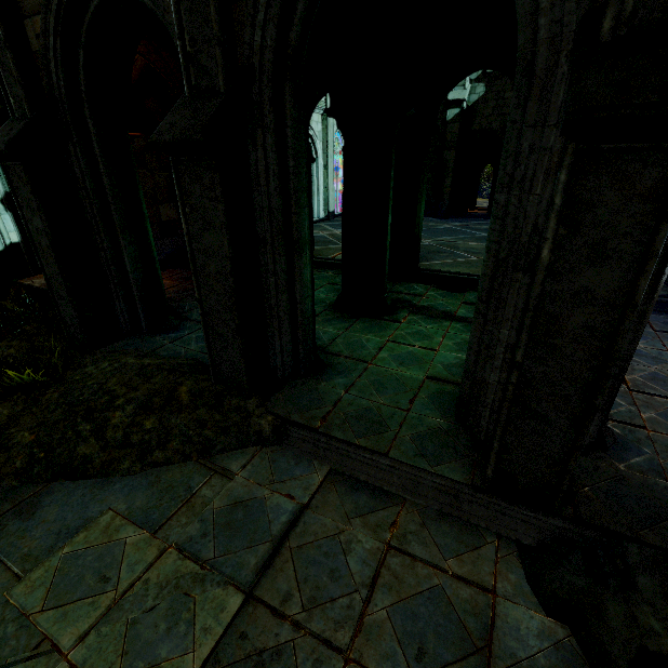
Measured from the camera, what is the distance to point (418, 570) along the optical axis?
269 centimetres

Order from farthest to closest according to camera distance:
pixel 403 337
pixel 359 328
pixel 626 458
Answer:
1. pixel 359 328
2. pixel 403 337
3. pixel 626 458

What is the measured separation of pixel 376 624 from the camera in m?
2.37

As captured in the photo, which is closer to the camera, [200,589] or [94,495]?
[200,589]

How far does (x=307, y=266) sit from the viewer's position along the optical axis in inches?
163

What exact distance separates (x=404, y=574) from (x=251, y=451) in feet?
6.19

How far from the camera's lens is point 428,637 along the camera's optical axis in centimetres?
231

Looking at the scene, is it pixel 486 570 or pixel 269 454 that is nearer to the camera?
pixel 486 570

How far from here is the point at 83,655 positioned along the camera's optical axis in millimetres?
2191

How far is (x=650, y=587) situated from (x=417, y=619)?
1.63 metres

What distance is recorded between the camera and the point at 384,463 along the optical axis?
11.2 ft

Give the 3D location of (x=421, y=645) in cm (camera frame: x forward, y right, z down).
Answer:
(227, 57, 204)

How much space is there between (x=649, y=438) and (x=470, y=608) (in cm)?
274

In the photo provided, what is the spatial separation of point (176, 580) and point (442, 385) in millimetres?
3480

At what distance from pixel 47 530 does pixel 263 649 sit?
2.15 meters

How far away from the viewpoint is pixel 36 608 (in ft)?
7.91

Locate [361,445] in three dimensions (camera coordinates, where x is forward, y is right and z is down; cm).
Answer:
(357, 29, 115)

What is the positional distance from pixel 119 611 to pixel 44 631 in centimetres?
44

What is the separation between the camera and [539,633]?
2295 millimetres

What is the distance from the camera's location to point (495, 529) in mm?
2933

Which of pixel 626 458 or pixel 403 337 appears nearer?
pixel 626 458

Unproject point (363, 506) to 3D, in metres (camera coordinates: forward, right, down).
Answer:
(3.19, 0.27, 1.58)

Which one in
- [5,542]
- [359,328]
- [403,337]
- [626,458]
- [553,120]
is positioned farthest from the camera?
[359,328]
